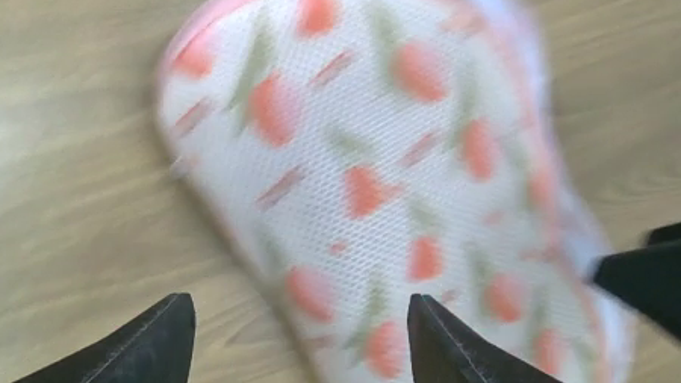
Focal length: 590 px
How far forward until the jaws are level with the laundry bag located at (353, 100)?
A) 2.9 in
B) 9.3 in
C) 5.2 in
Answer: C) 5.2 in
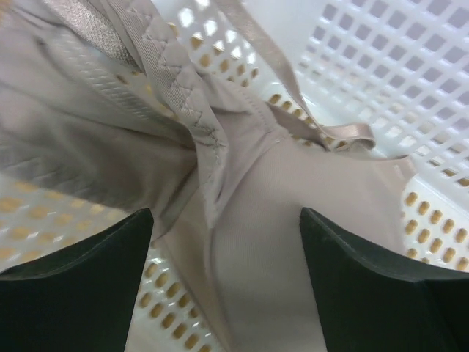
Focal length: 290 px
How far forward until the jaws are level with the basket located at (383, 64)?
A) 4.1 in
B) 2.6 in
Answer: B) 2.6 in
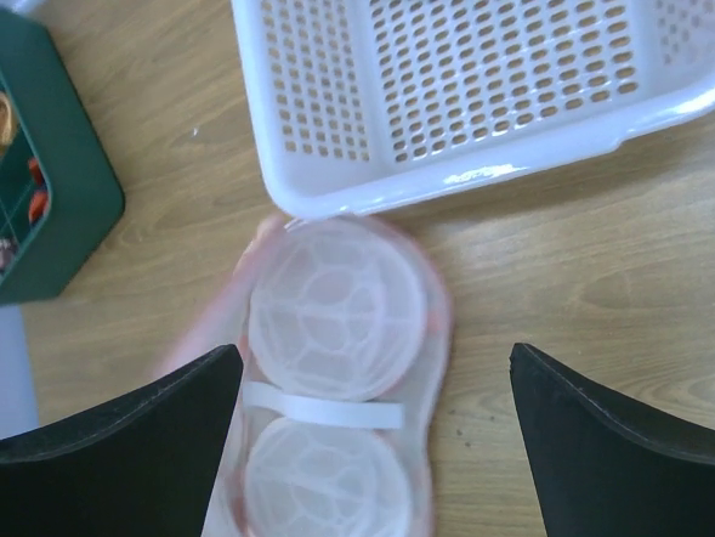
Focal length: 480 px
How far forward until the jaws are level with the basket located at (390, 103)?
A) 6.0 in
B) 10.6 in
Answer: B) 10.6 in
